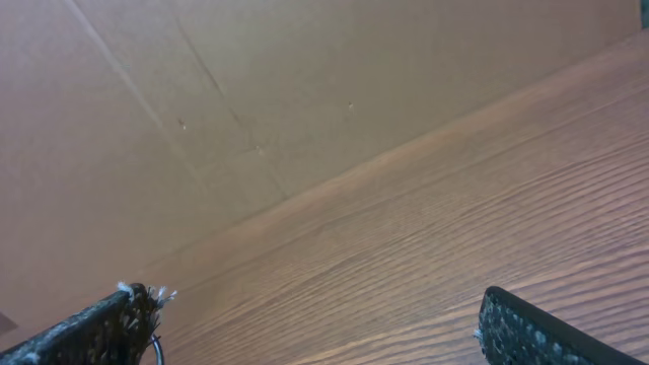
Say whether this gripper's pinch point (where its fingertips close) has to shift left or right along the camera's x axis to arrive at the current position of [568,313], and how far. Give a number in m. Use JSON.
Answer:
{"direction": "right", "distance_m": 0.179}

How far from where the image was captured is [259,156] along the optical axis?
0.636 metres

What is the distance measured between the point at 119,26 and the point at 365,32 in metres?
0.413

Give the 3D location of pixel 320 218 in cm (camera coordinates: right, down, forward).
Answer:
(-0.1, 6.1, 53.5)

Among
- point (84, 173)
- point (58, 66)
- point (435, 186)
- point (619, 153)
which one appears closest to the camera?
point (619, 153)

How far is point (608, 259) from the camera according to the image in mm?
254

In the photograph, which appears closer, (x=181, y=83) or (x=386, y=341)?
(x=386, y=341)

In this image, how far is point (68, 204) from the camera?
0.691 metres

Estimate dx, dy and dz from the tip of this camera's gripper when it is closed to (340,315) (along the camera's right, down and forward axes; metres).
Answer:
(0.020, 0.106, 0.247)

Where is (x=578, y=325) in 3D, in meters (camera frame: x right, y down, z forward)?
(0.179, 0.101, 0.226)

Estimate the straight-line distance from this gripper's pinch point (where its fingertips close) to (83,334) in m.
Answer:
0.056

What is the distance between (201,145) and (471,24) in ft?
1.704

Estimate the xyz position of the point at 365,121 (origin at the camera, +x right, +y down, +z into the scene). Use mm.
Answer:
(81, -109, 603)

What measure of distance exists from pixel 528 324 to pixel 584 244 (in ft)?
0.874

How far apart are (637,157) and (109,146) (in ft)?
2.596

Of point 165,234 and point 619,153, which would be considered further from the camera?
point 165,234

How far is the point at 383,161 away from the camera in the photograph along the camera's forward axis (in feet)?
1.954

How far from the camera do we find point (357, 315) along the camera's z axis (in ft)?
1.079

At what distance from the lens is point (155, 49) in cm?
56.1

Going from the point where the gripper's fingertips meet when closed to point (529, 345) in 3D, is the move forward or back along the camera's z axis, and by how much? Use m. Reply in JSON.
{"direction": "back", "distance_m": 0.022}

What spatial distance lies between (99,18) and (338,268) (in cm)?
56.1

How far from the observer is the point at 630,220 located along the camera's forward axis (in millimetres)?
272

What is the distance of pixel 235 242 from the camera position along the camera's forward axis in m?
0.617

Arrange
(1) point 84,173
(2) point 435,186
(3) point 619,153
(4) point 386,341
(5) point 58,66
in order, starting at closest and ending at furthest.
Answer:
(4) point 386,341
(3) point 619,153
(2) point 435,186
(5) point 58,66
(1) point 84,173

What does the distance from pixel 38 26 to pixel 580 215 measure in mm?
813

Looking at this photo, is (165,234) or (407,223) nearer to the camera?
(407,223)

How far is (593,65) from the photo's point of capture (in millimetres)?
515
